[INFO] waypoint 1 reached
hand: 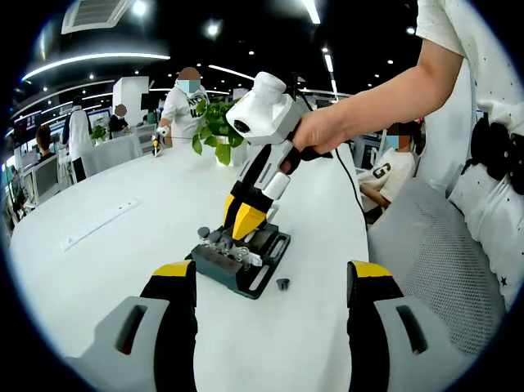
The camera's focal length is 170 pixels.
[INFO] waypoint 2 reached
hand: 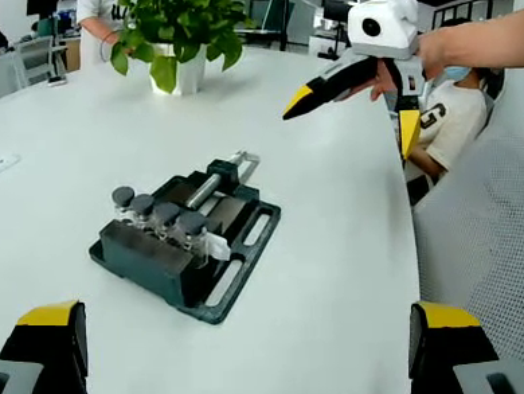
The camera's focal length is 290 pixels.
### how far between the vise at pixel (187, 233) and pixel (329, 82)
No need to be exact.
About 25 centimetres

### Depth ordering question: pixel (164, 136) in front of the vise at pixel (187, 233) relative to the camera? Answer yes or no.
No

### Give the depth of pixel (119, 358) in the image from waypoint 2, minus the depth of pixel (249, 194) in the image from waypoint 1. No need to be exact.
-6 centimetres

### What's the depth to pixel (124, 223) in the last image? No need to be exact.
About 20 centimetres

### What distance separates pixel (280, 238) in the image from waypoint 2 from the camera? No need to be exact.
About 28 centimetres

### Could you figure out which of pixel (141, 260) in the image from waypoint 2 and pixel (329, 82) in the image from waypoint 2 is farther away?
Pixel (329, 82) in the image from waypoint 2

